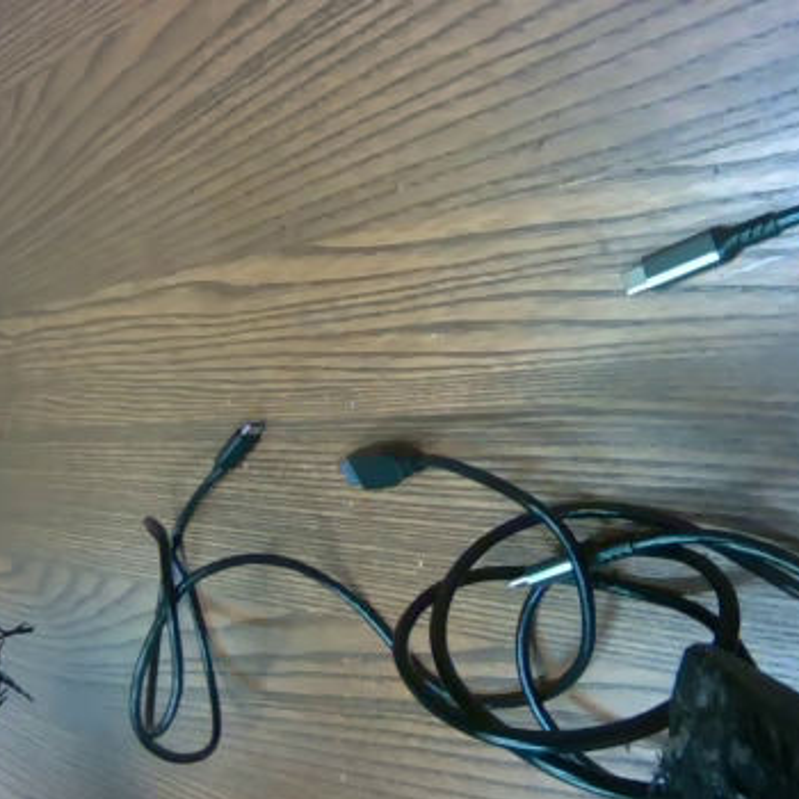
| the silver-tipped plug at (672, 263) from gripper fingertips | 17.6 cm |
